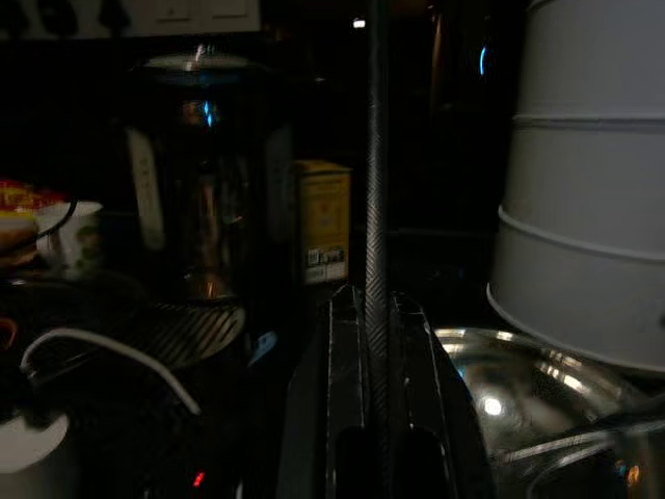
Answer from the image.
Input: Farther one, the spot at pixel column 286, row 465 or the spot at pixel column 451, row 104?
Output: The spot at pixel column 451, row 104.
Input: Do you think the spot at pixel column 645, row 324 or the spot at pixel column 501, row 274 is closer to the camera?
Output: The spot at pixel column 645, row 324.
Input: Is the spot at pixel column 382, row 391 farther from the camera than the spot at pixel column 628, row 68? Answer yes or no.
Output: No.
